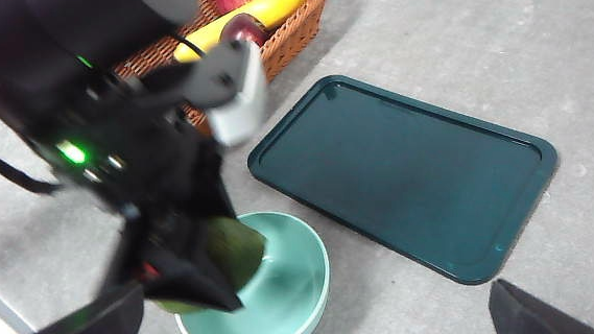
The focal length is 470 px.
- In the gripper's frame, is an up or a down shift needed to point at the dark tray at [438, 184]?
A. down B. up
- A
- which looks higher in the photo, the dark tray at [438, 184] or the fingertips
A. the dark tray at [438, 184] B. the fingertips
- A
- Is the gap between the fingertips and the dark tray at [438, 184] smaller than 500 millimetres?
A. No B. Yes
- B
